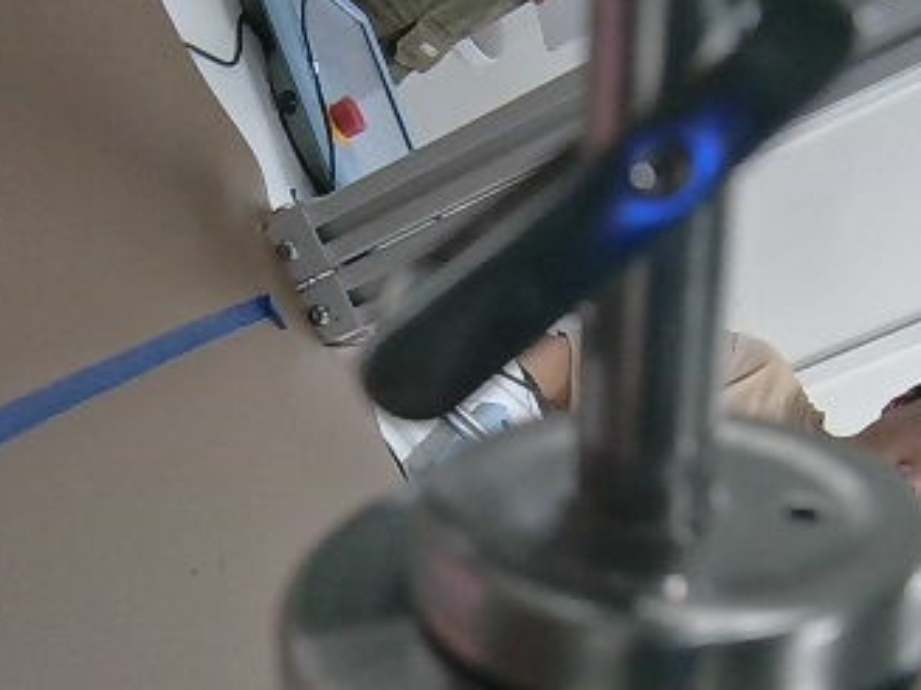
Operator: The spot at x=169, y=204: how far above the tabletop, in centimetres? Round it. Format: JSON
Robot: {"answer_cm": 0}
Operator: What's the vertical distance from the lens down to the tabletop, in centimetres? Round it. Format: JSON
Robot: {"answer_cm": 24}
